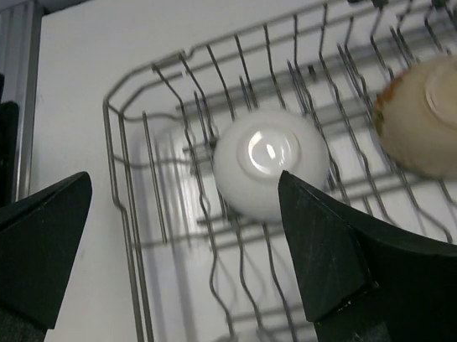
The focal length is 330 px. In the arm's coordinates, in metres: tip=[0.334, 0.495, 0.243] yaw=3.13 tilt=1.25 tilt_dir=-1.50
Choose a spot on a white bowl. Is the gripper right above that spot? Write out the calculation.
White bowl: pixel (266, 142)
Going straight down, the gripper lands at: (241, 229)
Gap right in the picture ≈ 0.033 m
Gap up in the picture ≈ 0.068 m
Picture right, in the arm's axes = (cos(yaw), sin(yaw)) = (cos(3.13), sin(3.13)) = (-1.000, 0.012)
Picture up, in the arm's axes = (-sin(yaw), cos(yaw)) = (-0.012, -1.000)
Move = gap right · picture right + gap up · picture up = 0.033 · (-1.000, 0.012) + 0.068 · (-0.012, -1.000) = (-0.034, -0.068) m
Target = tip + move = (0.334, 0.495) + (-0.034, -0.068) = (0.300, 0.427) m
Length of the move = √((-0.034)² + (-0.068)²) = 0.076 m
Lined up (within 0.02 m)? 0.076 ≥ 0.02, so no
